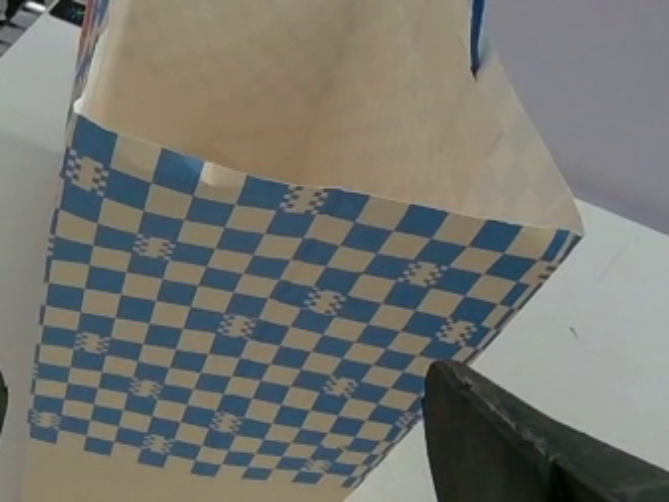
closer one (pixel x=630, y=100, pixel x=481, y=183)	Pixel x=481, y=183.
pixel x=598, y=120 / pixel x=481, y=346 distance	47.3 centimetres.
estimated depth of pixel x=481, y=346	27.7 centimetres.
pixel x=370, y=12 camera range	44.4 centimetres.
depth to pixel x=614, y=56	65.3 centimetres.
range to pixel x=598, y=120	69.5 centimetres.
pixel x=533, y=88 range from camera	68.4 centimetres.
